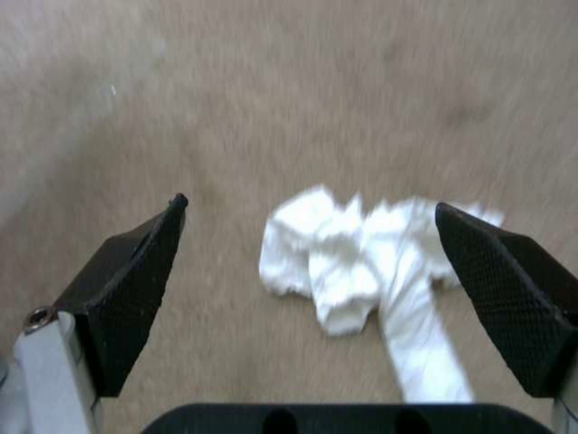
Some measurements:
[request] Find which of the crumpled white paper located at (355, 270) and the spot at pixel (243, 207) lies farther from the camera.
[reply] That would be the spot at pixel (243, 207).
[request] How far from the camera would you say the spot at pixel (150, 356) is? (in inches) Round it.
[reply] Maybe 9 inches.
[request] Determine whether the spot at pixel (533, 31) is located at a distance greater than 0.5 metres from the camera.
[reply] No.
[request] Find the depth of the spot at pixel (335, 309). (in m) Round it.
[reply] It's about 0.21 metres away.
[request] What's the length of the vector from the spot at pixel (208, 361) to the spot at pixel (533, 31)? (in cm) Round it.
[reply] Close to 35 centimetres.
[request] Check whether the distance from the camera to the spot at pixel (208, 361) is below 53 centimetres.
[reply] Yes.
